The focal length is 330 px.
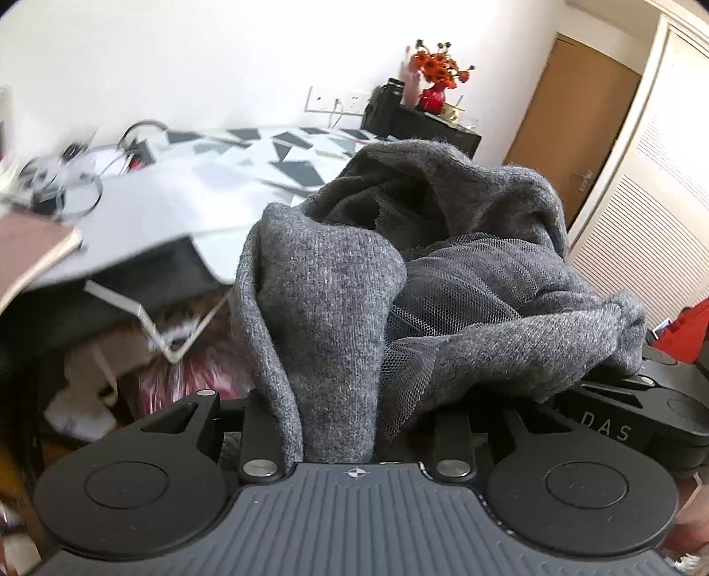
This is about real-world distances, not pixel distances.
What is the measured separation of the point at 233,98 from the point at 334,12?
17.10 inches

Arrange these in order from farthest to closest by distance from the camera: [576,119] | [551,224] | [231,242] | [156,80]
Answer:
[576,119] → [156,80] → [231,242] → [551,224]

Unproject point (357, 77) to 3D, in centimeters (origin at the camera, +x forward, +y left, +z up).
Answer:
(102.5, -0.6, 78.0)

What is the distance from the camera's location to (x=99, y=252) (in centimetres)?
34.8

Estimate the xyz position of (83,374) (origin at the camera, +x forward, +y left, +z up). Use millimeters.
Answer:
(479, 552, -170)

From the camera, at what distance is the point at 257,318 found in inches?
3.31

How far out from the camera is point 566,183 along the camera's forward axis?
208.2 cm

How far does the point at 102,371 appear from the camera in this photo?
51.9 cm

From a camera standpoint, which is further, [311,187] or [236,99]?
[236,99]

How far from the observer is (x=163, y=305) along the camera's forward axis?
0.340 meters

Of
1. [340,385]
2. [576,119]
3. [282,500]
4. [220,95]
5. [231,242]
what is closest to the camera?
[282,500]

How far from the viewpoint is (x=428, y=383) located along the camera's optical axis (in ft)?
0.250

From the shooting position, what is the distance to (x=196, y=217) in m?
0.477

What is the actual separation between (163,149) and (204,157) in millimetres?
130

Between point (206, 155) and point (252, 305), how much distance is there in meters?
0.743

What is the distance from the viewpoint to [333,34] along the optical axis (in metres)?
0.827

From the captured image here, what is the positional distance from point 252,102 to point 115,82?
1.401 feet

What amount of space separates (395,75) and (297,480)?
4.668 ft

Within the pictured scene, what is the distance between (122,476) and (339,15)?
1.180m

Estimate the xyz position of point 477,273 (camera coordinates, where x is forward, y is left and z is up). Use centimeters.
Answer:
(9.6, -3.7, 0.5)

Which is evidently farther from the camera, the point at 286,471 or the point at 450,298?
the point at 450,298

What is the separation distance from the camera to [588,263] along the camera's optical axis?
1.637m

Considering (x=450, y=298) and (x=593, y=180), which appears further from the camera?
(x=593, y=180)
